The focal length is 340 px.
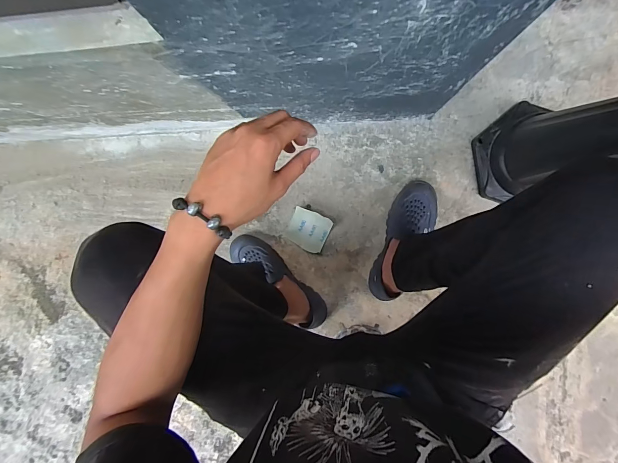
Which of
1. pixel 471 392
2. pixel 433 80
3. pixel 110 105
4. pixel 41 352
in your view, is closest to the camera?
pixel 471 392

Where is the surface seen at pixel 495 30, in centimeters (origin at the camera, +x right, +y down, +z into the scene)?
(21.1, -22.7, 37.9)

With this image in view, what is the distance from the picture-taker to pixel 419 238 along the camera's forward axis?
25.32 inches

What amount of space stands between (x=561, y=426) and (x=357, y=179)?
0.774m

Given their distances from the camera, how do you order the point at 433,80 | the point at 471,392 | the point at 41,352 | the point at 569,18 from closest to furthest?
the point at 471,392 → the point at 433,80 → the point at 569,18 → the point at 41,352

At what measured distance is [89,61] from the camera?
1.344 ft

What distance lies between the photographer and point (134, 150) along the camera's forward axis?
0.858 m

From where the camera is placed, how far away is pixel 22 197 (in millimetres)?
865

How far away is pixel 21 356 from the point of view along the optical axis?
887 mm

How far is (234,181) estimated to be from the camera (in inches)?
12.45

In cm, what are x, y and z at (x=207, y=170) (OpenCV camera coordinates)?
(-10.1, -6.0, 33.4)

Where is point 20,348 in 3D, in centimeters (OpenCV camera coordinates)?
(-76.4, 31.0, 88.8)

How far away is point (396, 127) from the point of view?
793 mm

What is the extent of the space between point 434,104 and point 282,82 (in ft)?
1.044

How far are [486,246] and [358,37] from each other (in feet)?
0.994

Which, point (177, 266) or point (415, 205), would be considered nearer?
point (177, 266)

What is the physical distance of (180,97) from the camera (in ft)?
1.854

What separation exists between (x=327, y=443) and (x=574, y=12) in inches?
39.51

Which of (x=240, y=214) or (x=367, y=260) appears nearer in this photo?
(x=240, y=214)

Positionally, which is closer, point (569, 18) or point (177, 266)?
point (177, 266)

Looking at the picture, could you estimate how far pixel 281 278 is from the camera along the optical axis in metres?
0.759

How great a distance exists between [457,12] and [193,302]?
0.400 metres

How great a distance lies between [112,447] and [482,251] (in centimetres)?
46.3
